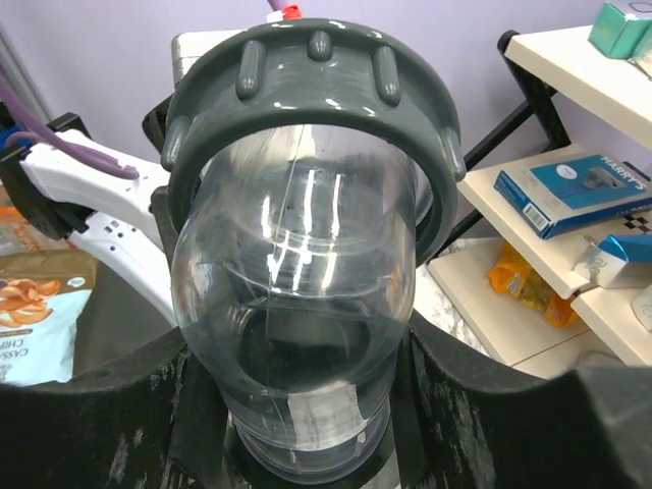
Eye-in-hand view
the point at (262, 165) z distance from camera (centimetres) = 8.2
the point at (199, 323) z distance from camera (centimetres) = 8.0
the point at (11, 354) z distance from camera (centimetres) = 60.6
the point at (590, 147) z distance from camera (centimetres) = 66.1
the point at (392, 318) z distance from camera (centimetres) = 8.3
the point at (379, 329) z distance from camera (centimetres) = 8.1
